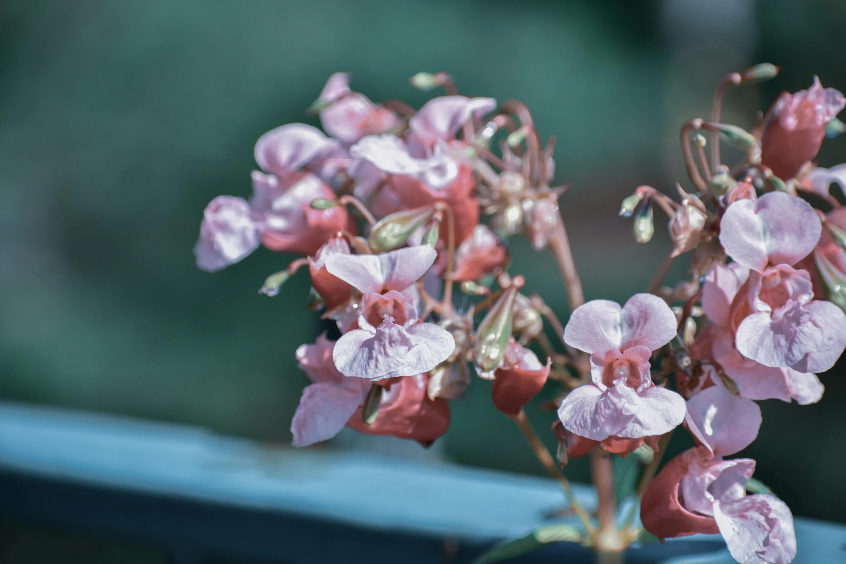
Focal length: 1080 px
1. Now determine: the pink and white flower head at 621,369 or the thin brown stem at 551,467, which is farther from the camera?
thin brown stem
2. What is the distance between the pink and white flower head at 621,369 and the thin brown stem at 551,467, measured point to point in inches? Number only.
2.1
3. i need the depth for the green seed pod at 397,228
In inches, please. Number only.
9.1
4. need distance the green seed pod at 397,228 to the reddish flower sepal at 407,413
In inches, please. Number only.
1.6
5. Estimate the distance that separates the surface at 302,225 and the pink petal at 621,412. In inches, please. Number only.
3.4
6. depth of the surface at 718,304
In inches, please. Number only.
8.8
